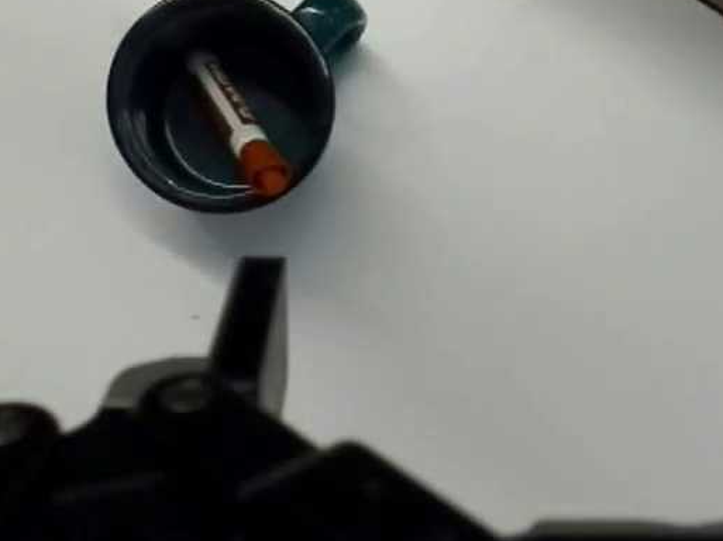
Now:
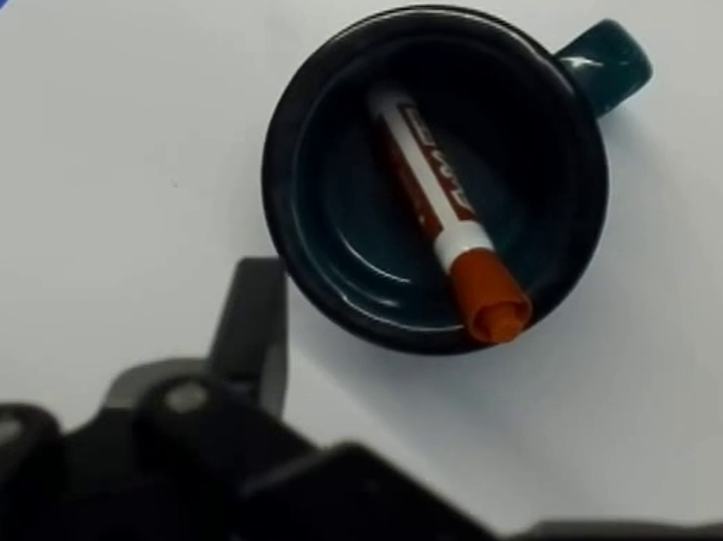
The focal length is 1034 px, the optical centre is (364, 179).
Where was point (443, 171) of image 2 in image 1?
[234, 98]
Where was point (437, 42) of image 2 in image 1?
[217, 13]
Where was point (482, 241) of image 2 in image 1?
[258, 135]
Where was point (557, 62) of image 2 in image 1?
[294, 15]
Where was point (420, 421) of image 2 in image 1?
hidden
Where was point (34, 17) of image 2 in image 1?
out of view
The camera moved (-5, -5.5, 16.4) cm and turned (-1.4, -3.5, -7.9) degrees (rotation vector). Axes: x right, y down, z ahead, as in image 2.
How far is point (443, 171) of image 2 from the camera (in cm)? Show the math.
Same point in image 1: (234, 98)
Lens distortion: small
Without the rotation = (234, 98) rotated by (1.4, 3.5, 7.9) degrees = (311, 60)
Disparity in x = 311 - 443 = -132 px
Pixels from centre = 311 - 364 = -53 px
Depth = (focal length * move right - pixels from centre * move ahead) / disparity = (1034 * (-5) - (-53) * 16.4) / (-132) = (-5170 - (-869.2)) / (-132) = -4300.8 / (-132) = 32.6 cm
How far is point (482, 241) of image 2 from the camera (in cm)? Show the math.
Same point in image 1: (258, 135)
Lens distortion: small
Without the rotation = (258, 135) rotated by (1.4, 3.5, 7.9) degrees = (330, 100)
Disparity in x = 330 - 482 = -152 px
Pixels from centre = 330 - 364 = -34 px
Depth = (focal length * move right - pixels from centre * move ahead) / disparity = (1034 * (-5) - (-34) * 16.4) / (-152) = (-5170 - (-557.6)) / (-152) = -4612.4 / (-152) = 30.3 cm
